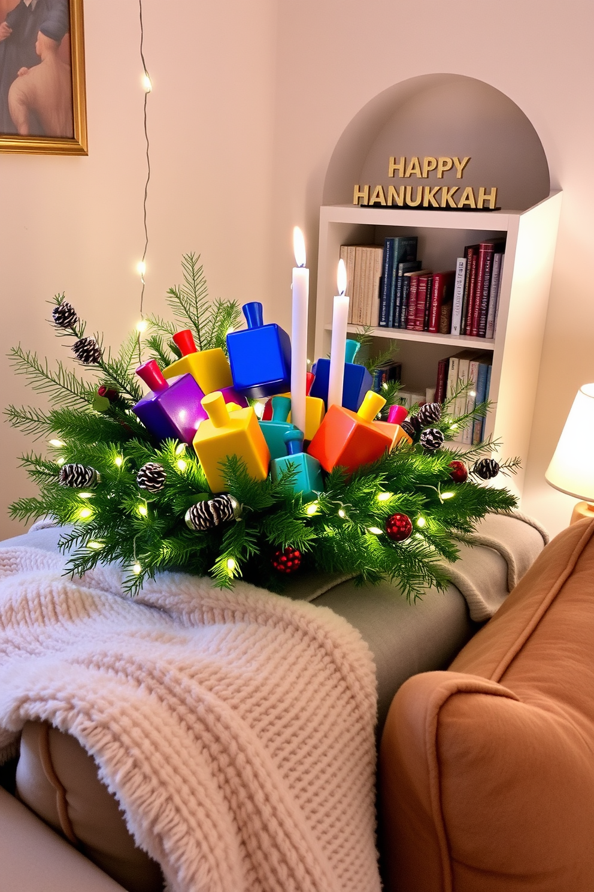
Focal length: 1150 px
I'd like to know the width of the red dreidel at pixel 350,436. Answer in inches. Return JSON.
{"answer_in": 3.5}

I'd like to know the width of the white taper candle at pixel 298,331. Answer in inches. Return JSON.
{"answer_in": 0.8}

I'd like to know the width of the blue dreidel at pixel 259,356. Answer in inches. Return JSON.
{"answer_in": 3.4}

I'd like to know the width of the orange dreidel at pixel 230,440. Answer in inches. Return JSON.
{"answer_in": 3.4}

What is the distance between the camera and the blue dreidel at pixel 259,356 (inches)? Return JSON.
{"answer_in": 63.0}

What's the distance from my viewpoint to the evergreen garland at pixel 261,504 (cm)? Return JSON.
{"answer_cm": 143.1}

